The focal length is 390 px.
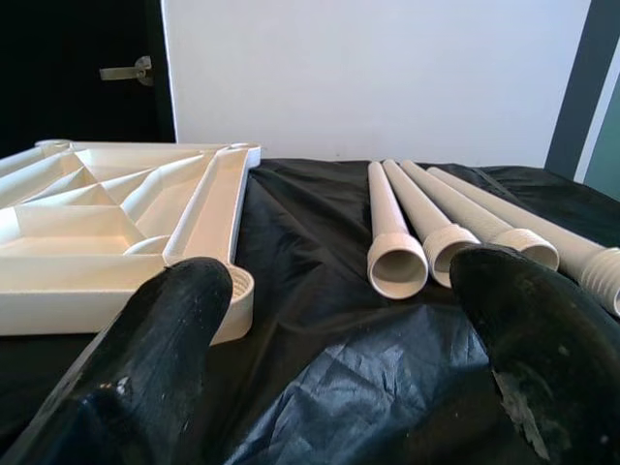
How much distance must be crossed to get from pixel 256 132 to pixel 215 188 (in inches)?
13.88

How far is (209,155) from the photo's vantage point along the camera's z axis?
67.4 centimetres

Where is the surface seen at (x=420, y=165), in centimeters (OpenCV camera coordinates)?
(21.4, -12.0, 73.5)

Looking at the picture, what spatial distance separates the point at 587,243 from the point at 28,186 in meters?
0.607

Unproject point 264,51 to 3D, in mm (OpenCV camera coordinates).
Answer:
(-89, -357, 774)

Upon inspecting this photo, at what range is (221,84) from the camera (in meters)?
0.796

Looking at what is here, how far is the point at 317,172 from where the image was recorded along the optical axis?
2.319 ft

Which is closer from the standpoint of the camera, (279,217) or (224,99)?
(279,217)

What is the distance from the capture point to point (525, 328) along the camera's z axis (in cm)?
7.1

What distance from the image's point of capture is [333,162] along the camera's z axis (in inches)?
30.31

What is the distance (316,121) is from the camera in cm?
81.4

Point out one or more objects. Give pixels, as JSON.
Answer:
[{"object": "legs", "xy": [397, 263]}]

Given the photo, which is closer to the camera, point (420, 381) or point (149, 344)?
point (149, 344)

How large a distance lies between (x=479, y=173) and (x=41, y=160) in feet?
2.327

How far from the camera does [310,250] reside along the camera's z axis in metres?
0.358

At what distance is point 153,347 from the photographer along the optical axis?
0.207ft

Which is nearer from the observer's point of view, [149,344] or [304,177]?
[149,344]
